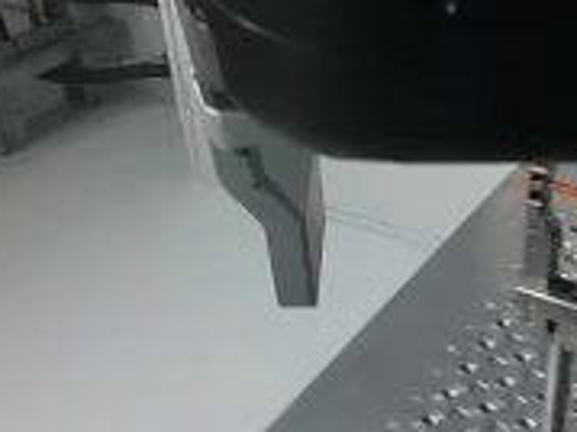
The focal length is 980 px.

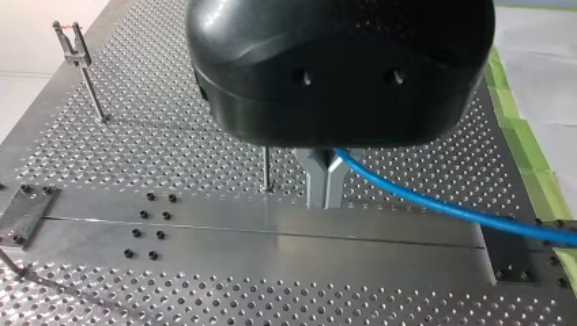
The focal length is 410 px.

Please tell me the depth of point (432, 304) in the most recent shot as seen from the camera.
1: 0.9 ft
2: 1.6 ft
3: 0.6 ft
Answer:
2
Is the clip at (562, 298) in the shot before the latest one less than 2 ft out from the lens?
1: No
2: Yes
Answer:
2
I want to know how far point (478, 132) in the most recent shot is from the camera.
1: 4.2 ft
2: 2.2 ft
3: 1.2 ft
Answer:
2
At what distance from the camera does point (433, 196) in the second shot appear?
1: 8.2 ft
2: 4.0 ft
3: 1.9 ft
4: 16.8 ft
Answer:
3
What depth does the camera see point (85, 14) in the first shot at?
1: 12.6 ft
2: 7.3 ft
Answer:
2
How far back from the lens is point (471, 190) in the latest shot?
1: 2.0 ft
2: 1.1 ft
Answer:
1
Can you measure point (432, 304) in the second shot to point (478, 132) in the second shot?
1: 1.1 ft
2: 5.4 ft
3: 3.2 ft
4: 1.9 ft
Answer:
1
